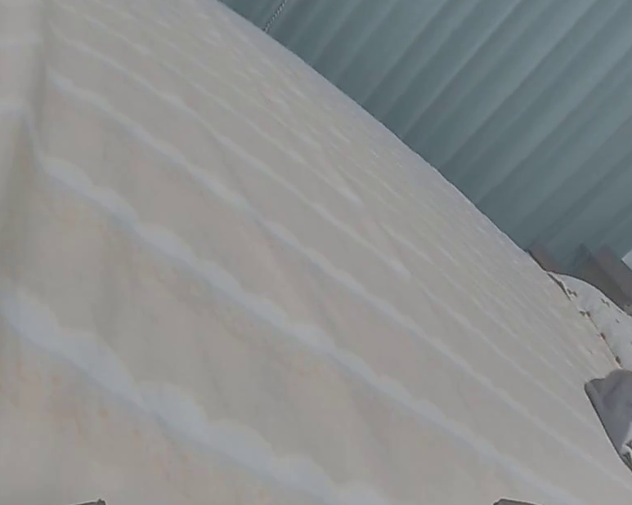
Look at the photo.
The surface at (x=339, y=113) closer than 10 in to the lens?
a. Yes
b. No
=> b
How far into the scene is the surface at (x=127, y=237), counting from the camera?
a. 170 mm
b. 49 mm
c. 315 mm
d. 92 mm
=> a
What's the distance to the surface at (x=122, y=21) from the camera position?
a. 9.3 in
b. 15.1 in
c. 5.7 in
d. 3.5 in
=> b
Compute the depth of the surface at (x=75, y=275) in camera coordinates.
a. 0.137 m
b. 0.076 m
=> a
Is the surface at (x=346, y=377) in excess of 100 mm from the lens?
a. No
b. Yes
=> b
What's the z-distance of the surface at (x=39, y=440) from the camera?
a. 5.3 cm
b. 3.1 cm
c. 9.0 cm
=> c
